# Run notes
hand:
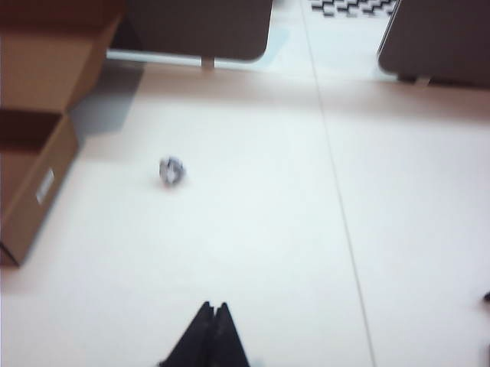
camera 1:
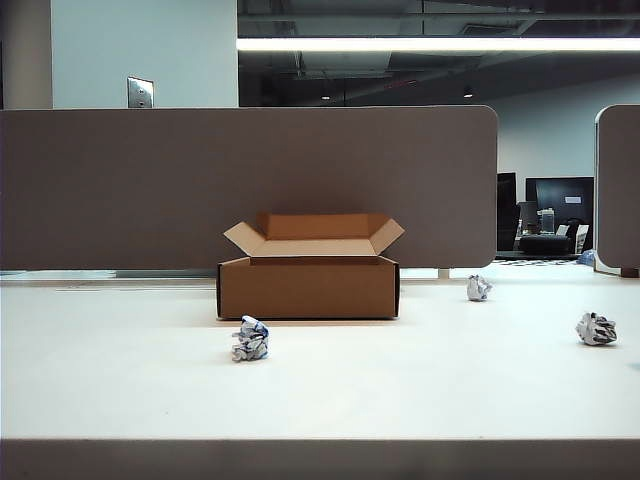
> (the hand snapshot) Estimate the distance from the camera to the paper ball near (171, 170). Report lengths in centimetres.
43.6 centimeters
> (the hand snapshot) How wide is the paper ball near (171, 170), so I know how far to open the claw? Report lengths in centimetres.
3.1 centimeters
